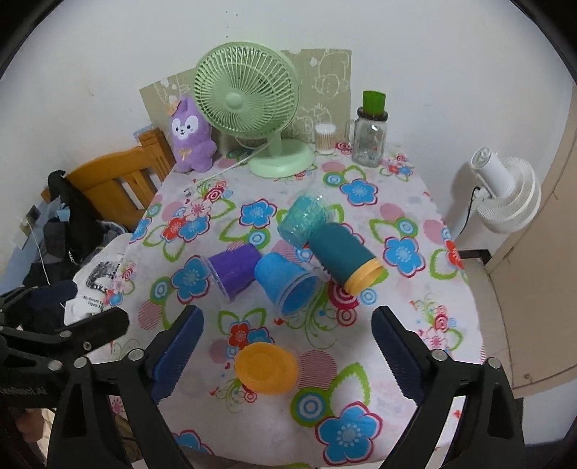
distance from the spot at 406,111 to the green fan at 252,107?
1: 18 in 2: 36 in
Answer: 1
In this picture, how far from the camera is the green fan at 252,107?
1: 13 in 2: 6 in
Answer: 1
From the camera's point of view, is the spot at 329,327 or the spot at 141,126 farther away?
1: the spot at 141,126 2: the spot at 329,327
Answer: 1
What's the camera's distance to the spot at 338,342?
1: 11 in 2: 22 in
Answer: 1
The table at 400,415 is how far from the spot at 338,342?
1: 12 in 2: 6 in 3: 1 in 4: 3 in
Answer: 2
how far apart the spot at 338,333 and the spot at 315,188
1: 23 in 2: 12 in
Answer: 2
